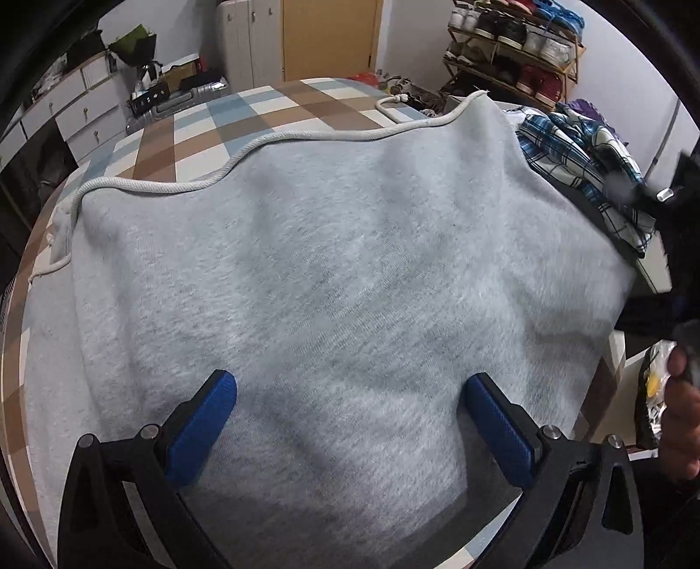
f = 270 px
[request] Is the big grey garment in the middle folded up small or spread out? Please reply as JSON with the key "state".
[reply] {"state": "spread out"}
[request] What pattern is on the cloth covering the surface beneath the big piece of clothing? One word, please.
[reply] Checked
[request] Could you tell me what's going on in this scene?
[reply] A grey garment with a pale cord along its edge lies over a cloth-covered surface, with gripper fingers with blue pads in front of it. More clothing lies to the right, where part of a hand holding a dark device can also be seen. Behind are white drawers, a cabinet and a rack full of shoes.
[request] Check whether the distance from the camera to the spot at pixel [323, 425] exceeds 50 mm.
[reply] yes
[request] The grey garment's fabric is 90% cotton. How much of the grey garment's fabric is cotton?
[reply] The grey garment's fabric is 90% cotton.
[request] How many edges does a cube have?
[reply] A cube has twelve edges.
